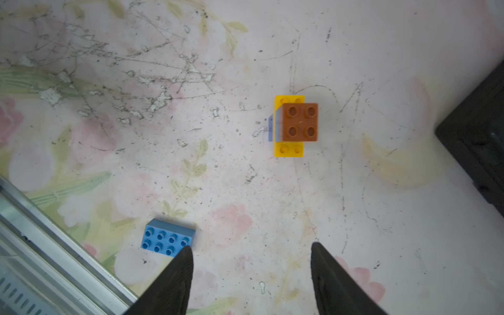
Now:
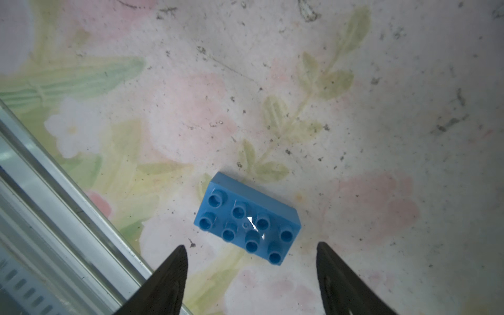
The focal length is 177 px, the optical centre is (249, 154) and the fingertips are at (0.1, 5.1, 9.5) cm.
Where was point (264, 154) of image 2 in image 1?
[174, 205]
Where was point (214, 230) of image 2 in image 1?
[149, 248]
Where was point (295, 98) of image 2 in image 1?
[184, 178]
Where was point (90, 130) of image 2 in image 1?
[83, 209]
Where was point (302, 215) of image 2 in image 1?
[198, 232]
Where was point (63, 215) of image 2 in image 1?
[67, 261]
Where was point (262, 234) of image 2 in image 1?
[173, 245]
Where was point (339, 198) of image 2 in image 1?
[214, 220]
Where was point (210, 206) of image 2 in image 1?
[146, 236]
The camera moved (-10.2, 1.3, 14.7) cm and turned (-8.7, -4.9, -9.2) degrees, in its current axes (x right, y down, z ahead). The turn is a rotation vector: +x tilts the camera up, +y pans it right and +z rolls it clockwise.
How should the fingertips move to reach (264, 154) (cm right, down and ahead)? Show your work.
Same point in image 1: (174, 205)
Lens distortion: small
With the camera's turn undone = (174, 205) rotated by (8.7, 4.9, 9.2) degrees = (188, 165)
Disparity in x = 188 − 264 = -76 px
Pixels from centre = 188 − 249 = -61 px
Depth = (focal length × move right − pixels from centre × move ahead) / disparity = (177 × (-10.2) − (-61) × 14.7) / (-76) = (-1805.4 − (-896.7)) / (-76) = -908.7 / (-76) = 12.0 cm
Right of the camera = (x − centre x) × depth / focal length = (264 − 249) × 12.0 / 177 = 1.0 cm
Down from the camera = (y − centre y) × depth / focal length = (154 − 154) × 12.0 / 177 = 0.0 cm
Offset = (right, down, depth) − fingertips = (1.0, 0.0, 12.0) − (0.1, 5.1, 9.5) = (0.9, -5.1, 2.5) cm
Would closing now pinch that exact spot? no
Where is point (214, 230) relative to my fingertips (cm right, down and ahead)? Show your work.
Same point in image 1: (149, 248)
Lens distortion: small
With the camera's turn undone = (149, 248) rotated by (8.7, 4.9, 9.2) degrees = (163, 199)
Disparity in x = 163 − 214 = -51 px
Pixels from centre = 163 − 249 = -86 px
Depth = (focal length × move right − pixels from centre × move ahead) / disparity = (177 × (-10.2) − (-86) × 14.7) / (-51) = (-1805.4 − (-1264.2)) / (-51) = -541.2 / (-51) = 10.6 cm
Right of the camera ≈ -2.2 cm
Down from the camera ≈ 4.2 cm
Offset = (right, down, depth) − fingertips = (-2.2, 4.2, 10.6) − (0.1, 5.1, 9.5) = (-2.3, -0.9, 1.1) cm
Would closing now pinch that exact spot? maybe
